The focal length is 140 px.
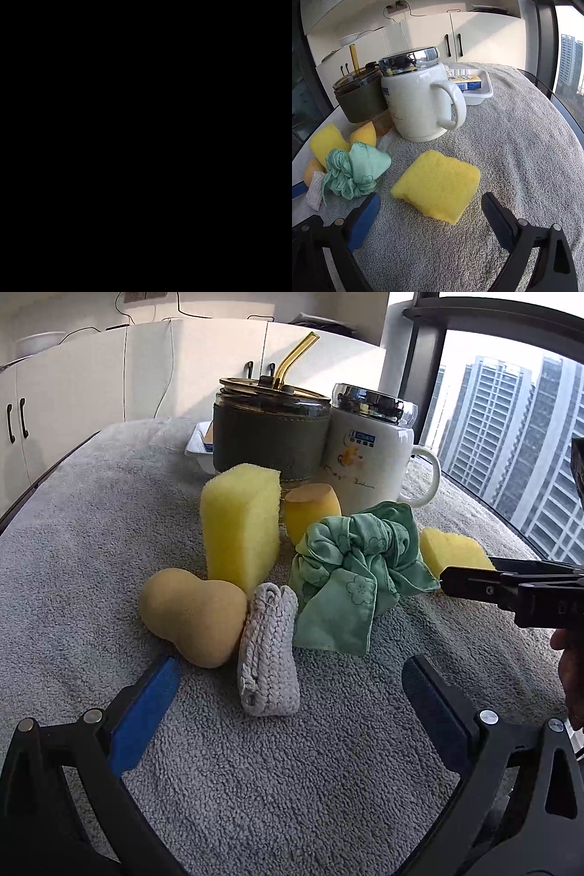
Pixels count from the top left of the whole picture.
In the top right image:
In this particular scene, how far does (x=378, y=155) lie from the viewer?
131 millimetres

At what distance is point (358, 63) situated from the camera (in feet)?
2.24

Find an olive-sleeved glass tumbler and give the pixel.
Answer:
(360,99)

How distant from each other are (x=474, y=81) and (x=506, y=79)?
0.14 m

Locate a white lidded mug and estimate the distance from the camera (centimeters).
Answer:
[421, 106], 15.1 centimeters

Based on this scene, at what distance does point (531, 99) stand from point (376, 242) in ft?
1.25

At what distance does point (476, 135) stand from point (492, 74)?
0.32 meters

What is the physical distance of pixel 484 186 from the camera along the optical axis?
0.434 feet

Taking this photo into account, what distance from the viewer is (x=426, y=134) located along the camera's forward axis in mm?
183

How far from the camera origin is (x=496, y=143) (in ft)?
0.56

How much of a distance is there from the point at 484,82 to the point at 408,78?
0.733 ft

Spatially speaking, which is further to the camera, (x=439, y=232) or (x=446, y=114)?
(x=446, y=114)

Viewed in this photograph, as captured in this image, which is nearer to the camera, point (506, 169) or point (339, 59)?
point (506, 169)

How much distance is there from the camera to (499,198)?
120 millimetres

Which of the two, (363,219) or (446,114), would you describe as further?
(446,114)

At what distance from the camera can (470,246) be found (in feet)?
0.30

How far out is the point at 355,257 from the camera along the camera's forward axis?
0.09 m

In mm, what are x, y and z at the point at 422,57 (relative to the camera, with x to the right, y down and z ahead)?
(-14, -93, 122)

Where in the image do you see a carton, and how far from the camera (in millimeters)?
(466, 82), 277 millimeters

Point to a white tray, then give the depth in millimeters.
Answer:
[477, 94], 209 millimeters

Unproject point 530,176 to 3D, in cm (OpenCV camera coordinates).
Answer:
(10.7, 3.3, 12.9)

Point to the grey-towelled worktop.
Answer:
(531,146)
